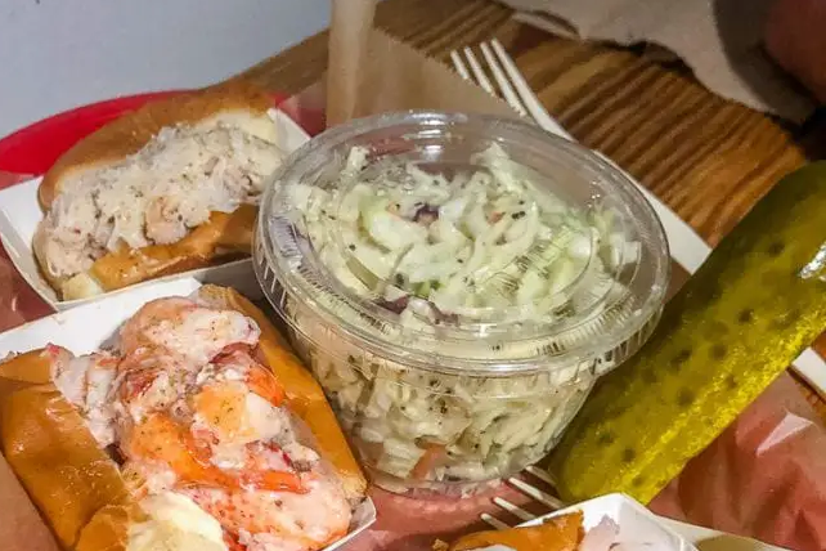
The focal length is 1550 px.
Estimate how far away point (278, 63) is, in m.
0.453
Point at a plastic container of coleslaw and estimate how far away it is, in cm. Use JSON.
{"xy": [456, 286], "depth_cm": 29.6}
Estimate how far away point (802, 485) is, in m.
0.314
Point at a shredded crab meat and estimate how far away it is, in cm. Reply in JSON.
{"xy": [155, 195], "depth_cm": 34.0}
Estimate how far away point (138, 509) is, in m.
0.278
